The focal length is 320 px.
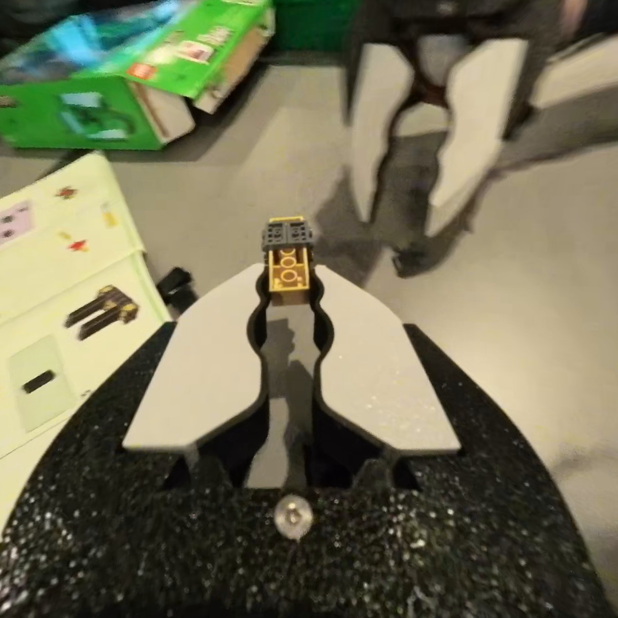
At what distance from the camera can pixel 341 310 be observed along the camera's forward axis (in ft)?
0.334

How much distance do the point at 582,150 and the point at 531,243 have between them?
0.106m

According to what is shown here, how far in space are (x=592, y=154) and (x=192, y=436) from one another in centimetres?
32.5

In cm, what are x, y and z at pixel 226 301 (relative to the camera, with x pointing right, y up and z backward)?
(-2.7, 0.3, -10.2)

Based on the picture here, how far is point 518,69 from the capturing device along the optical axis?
0.147 meters

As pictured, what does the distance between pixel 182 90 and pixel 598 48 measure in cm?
39.8

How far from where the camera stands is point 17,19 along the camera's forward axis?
2.465 m

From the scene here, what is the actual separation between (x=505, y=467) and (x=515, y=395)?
12.4 centimetres

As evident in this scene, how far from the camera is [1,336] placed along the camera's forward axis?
0.212 m

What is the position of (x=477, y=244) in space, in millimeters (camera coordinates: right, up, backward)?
(110, 43, -219)

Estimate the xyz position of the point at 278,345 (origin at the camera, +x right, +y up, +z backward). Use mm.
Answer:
(-20, -22, -201)

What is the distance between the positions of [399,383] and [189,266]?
208mm

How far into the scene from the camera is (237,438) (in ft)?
0.229

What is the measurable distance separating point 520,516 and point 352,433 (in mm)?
30

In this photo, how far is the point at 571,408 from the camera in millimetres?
164

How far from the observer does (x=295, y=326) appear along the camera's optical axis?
0.676ft

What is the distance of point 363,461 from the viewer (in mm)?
72

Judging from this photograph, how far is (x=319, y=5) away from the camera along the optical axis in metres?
0.362
